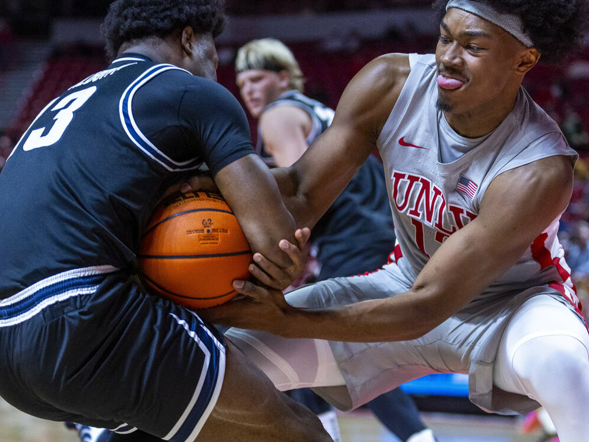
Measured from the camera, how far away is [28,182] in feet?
6.99

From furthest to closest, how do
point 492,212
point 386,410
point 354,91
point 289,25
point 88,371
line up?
point 289,25
point 386,410
point 354,91
point 492,212
point 88,371

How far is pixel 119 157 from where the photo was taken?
2.09 metres

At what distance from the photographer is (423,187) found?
275 cm

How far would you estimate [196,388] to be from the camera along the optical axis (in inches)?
82.2

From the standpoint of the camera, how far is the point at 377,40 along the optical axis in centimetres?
1951

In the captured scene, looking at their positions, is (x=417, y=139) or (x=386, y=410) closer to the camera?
(x=417, y=139)

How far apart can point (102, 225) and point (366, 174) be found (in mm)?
2280

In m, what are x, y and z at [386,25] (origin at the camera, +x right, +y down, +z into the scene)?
(2.47, -5.27, 20.09)

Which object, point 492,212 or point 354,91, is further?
point 354,91

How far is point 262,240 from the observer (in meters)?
2.21

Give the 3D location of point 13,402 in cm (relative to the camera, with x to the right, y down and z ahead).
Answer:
(-86, 56, 229)

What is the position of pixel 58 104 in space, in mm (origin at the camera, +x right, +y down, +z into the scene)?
(-740, -366, 2337)

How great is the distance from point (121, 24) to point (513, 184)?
55.4 inches

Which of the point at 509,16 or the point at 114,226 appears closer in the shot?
the point at 114,226

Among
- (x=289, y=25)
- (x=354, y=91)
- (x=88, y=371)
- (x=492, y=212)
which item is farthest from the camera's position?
(x=289, y=25)

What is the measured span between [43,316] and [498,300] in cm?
164

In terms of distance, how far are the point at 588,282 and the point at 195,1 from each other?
276 inches

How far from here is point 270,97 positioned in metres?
4.44

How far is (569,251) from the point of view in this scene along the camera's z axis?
10.1 m

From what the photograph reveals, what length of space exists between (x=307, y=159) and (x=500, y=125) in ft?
2.43

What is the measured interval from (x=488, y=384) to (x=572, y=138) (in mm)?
12327

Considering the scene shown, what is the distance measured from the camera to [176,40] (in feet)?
8.15
